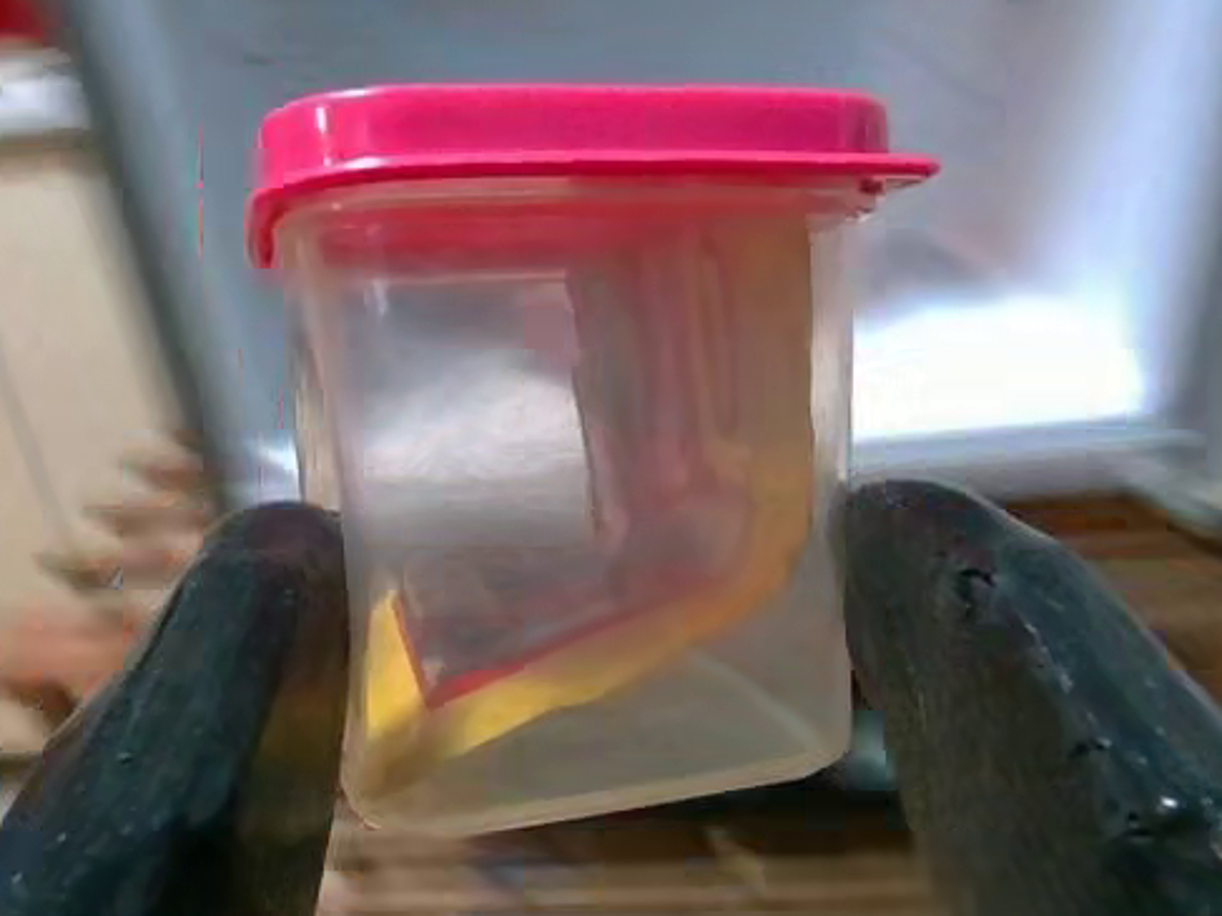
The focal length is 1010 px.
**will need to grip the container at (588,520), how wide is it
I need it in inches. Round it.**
About 2 in.

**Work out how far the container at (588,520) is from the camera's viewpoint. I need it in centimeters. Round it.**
The depth is 10 cm.

